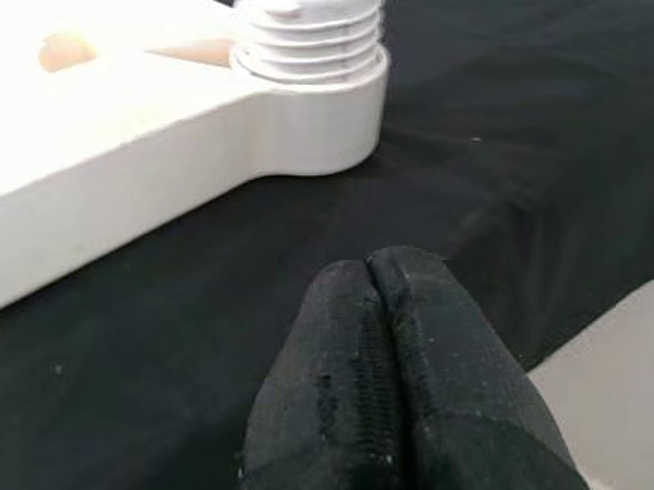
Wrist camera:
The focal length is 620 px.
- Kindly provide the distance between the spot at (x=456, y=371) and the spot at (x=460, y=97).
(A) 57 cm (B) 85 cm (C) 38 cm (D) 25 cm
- (D) 25 cm
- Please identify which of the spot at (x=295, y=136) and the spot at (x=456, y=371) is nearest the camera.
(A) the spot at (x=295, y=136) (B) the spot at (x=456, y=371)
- (B) the spot at (x=456, y=371)
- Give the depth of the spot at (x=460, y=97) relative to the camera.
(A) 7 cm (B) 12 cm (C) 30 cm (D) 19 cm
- (C) 30 cm
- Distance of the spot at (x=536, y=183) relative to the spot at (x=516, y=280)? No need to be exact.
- 4 cm
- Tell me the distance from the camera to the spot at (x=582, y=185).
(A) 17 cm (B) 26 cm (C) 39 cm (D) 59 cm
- (B) 26 cm
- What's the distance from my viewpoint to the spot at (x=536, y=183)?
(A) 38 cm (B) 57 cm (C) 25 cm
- (C) 25 cm
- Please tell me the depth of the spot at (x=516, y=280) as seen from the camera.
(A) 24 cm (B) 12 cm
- (A) 24 cm
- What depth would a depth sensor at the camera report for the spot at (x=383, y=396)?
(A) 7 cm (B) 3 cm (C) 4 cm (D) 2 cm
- (A) 7 cm
